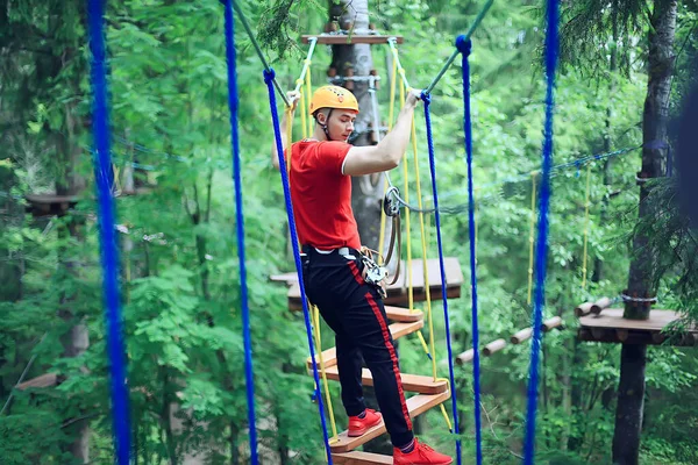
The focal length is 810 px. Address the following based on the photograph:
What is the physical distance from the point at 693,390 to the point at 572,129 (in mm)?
2986

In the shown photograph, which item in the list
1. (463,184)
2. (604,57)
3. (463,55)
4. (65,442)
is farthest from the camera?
(463,184)

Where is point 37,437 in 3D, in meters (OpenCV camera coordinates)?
(-2.49, 1.64, 6.49)

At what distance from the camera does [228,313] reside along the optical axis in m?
7.00

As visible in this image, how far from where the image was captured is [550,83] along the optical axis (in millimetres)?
2123

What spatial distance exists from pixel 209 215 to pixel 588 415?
16.3ft

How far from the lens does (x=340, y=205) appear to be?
2.97 metres

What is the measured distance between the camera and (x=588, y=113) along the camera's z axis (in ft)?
26.9

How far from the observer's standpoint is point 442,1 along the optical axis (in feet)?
25.6

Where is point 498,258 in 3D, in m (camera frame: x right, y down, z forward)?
(2.12, 0.37, 11.52)

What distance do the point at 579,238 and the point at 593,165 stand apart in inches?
31.9

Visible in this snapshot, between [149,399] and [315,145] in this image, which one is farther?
[149,399]

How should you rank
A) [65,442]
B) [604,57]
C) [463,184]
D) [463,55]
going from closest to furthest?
[463,55] < [604,57] < [65,442] < [463,184]

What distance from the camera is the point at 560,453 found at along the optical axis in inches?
137

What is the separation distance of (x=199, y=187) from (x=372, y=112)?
242 centimetres

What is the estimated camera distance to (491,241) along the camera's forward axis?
11.1 meters

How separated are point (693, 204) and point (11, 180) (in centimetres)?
727

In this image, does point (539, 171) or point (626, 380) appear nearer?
point (626, 380)

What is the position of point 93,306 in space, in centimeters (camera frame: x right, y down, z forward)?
(-219, 63, 694)

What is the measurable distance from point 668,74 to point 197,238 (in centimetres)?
401

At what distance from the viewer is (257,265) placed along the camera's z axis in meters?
6.89

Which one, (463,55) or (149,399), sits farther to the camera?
(149,399)

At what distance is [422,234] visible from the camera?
388 cm
